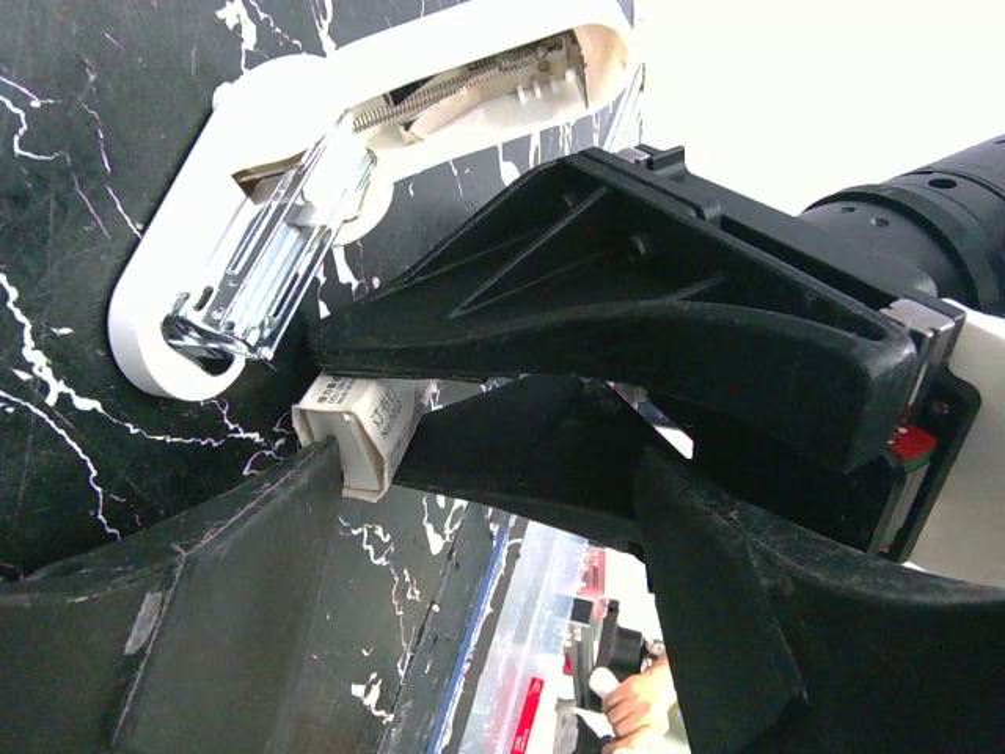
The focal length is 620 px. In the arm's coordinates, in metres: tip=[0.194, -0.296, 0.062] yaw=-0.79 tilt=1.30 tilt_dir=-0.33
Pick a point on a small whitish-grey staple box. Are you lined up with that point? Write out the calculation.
Small whitish-grey staple box: pixel (355, 440)
Where the gripper would land if it went straight down: (483, 459)
Gap right in the picture: about -0.008 m
Gap up in the picture: about 0.005 m
Picture right, in the arm's axes = (cos(yaw), sin(yaw)) = (cos(-0.79), sin(-0.79)) = (0.704, -0.710)
Picture up, in the arm's axes = (-sin(yaw), cos(yaw)) = (0.710, 0.704)
Move = gap right * picture right + gap up * picture up = -0.008 * (0.704, -0.710) + 0.005 * (0.710, 0.704) = (-0.002, 0.009) m
Target = tip + move = (0.194, -0.296) + (-0.002, 0.009) = (0.192, -0.287) m
Length of the move = sqrt((-0.002)^2 + 0.009^2) = 0.009 m
Lined up (within 0.02 m)? 0.009 < 0.02, so yes
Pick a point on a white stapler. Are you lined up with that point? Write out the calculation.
White stapler: pixel (165, 324)
Where the gripper would land if it went straight down: (483, 459)
Gap right in the picture: about -0.046 m
Gap up in the picture: about 0.046 m
Picture right, in the arm's axes = (cos(yaw), sin(yaw)) = (cos(-0.79), sin(-0.79)) = (0.704, -0.710)
Picture up, in the arm's axes = (-sin(yaw), cos(yaw)) = (0.710, 0.704)
Move = gap right * picture right + gap up * picture up = -0.046 * (0.704, -0.710) + 0.046 * (0.710, 0.704) = (0.000, 0.065) m
Target = tip + move = (0.194, -0.296) + (0.000, 0.065) = (0.194, -0.231) m
Length of the move = sqrt(0.000^2 + 0.065^2) = 0.065 m
Lined up (within 0.02 m)? 0.065 >= 0.02, so no
